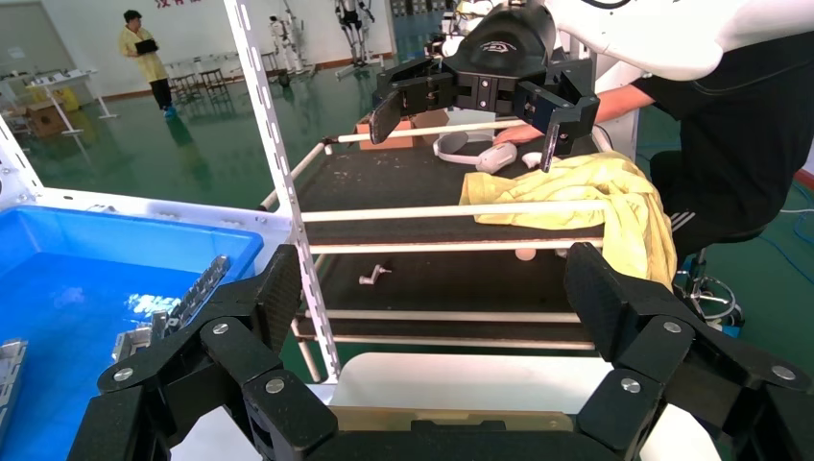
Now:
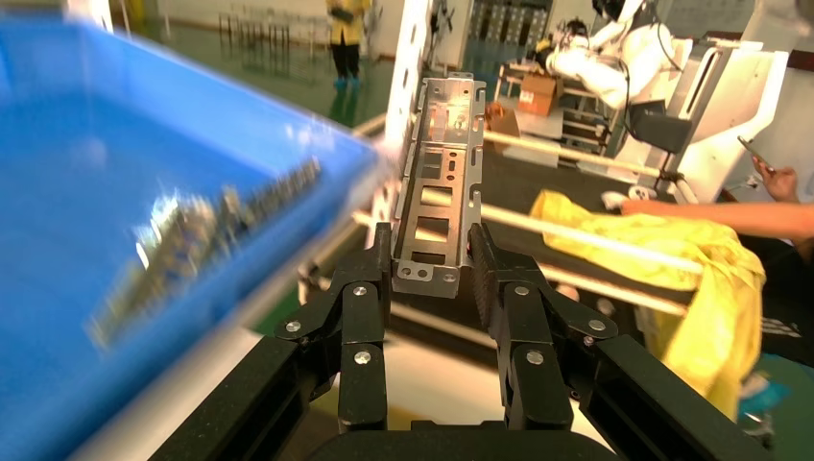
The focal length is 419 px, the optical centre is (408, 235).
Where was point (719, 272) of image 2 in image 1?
[616, 203]
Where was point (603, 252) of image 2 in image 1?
[523, 214]
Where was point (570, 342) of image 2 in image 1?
on the gripper
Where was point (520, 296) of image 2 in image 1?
on the gripper
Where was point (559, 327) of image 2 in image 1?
on the gripper
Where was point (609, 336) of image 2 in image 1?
on the gripper
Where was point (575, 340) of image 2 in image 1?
on the gripper
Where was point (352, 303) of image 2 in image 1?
on the gripper
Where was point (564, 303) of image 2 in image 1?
on the gripper
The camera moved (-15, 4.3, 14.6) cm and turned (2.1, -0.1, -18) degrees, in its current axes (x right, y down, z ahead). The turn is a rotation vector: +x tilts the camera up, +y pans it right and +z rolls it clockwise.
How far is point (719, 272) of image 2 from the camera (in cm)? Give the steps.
Same point in image 1: (616, 203)
Lens distortion: small
Corrected for the turn = (616, 203) rotated by (-2.1, 0.1, 18) degrees = (614, 284)
Parallax in x = 614 − 719 = -105 px
Pixels from centre = 614 − 408 = 206 px
Depth = (focal length × move right − pixels from centre × move ahead) / parallax = (419 × (-15) − 206 × 14.6) / (-105) = (-6285 − 3007.6) / (-105) = -9292.6 / (-105) = 88.5 cm
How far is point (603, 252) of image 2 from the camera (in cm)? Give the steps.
Same point in image 1: (523, 214)
Lens distortion: small
Corrected for the turn = (523, 214) rotated by (-2.1, 0.1, 18) degrees = (522, 266)
Parallax in x = 522 − 603 = -81 px
Pixels from centre = 522 − 408 = 114 px
Depth = (focal length × move right − pixels from centre × move ahead) / parallax = (419 × (-15) − 114 × 14.6) / (-81) = (-6285 − 1664.4) / (-81) = -7949.4 / (-81) = 98.1 cm
